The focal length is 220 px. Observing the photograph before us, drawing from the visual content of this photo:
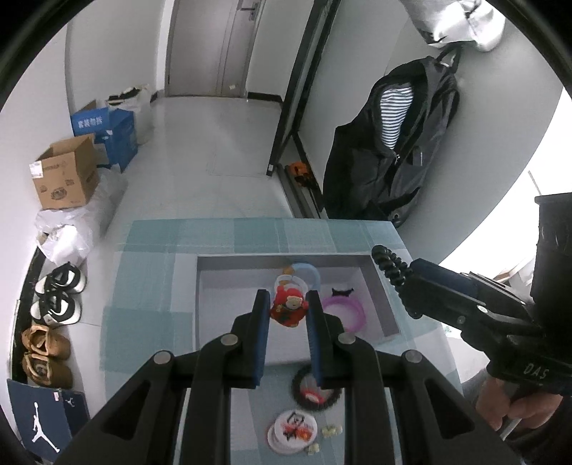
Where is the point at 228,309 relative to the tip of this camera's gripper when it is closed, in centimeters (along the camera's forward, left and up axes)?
(8.6, 5.9, -3.3)

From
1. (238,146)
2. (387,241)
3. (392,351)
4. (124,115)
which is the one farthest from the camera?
(238,146)

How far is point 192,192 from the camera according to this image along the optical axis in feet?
2.927

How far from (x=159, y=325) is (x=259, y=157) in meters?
1.142

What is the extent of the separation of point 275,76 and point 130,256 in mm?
2263

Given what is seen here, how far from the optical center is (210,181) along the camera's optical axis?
963mm

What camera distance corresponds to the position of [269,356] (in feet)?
0.642

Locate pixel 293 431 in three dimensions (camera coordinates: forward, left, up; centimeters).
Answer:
(14.3, -0.7, -16.8)

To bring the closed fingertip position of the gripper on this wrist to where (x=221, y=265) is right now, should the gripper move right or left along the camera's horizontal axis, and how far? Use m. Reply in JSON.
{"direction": "left", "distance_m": 0.059}

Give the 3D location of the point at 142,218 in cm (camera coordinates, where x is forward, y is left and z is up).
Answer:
(74.2, 57.6, 10.4)

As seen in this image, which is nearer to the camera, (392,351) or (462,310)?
(462,310)

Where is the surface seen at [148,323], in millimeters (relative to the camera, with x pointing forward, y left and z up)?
(182, 139, -81)

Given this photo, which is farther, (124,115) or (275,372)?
(124,115)

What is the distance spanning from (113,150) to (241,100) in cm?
151.7

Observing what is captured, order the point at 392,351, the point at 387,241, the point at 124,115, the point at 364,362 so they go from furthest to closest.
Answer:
the point at 124,115 → the point at 387,241 → the point at 392,351 → the point at 364,362

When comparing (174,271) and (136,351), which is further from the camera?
(174,271)

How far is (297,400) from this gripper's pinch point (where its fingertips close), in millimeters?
120

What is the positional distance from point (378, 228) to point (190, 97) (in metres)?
2.266

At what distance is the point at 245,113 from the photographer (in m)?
1.595

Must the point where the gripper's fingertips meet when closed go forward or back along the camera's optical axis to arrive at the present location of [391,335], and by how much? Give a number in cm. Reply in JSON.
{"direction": "forward", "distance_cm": 4.3}

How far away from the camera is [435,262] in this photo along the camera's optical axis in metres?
0.391

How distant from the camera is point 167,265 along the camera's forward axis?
0.228 metres

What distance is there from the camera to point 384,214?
0.413 metres

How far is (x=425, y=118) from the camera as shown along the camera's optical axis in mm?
291

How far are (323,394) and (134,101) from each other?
138.6 cm

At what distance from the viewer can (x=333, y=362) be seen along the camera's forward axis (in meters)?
0.068
